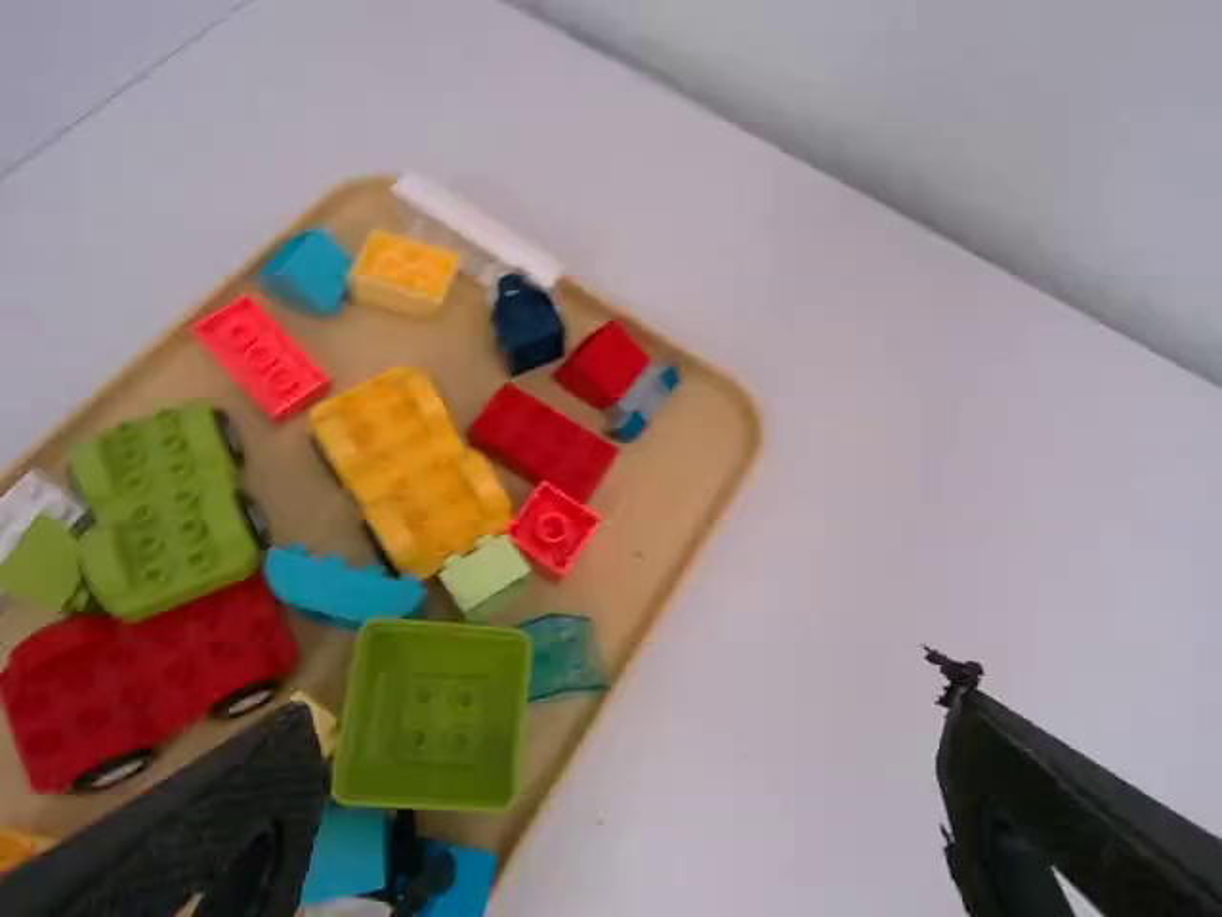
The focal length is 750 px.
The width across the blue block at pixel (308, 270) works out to 4.0 cm.
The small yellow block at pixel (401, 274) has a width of 5.0 cm.
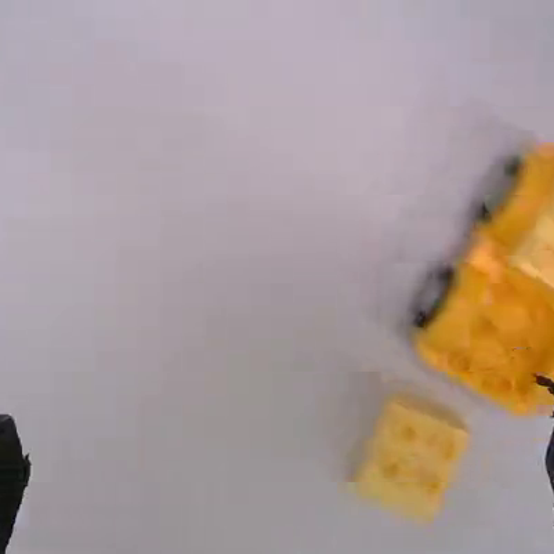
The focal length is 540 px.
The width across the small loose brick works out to 3.4 cm.
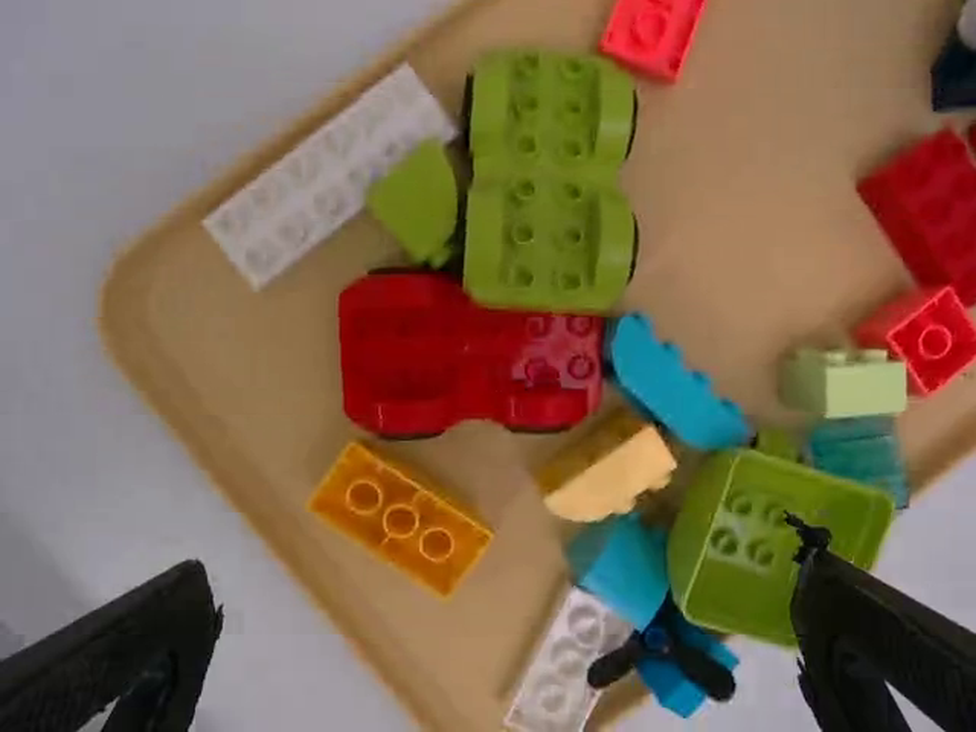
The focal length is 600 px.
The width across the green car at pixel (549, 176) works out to 5.0 cm.
